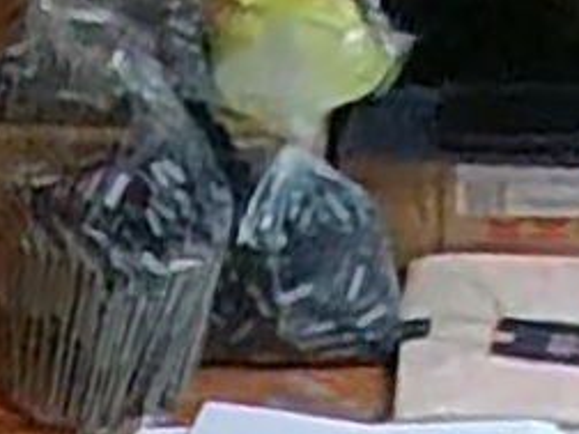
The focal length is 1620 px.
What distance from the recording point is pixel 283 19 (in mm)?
1120

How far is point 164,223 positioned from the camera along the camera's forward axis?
101.3 cm

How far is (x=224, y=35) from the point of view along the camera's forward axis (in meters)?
1.110

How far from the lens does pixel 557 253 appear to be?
117.3cm

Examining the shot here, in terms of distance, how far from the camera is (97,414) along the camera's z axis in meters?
1.012

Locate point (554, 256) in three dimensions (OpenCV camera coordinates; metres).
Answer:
(0.192, 0.028, 1.172)

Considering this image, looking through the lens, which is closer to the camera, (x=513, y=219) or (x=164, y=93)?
(x=164, y=93)

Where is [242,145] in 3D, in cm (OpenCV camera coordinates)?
(-3.2, -4.8, 109.5)

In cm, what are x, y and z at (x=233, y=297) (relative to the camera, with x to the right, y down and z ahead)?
(-3.6, 5.2, 104.2)

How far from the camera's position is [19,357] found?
99.0cm

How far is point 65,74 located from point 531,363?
0.355 m

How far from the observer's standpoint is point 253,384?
107.1 centimetres

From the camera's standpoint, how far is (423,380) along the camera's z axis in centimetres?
105.1

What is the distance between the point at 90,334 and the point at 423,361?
0.223 m

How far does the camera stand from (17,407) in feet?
3.347

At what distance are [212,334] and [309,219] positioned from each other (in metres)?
0.097

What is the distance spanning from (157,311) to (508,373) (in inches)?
9.17

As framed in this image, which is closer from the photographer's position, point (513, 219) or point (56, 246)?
point (56, 246)

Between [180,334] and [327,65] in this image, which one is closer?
[180,334]

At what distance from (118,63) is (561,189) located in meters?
0.344
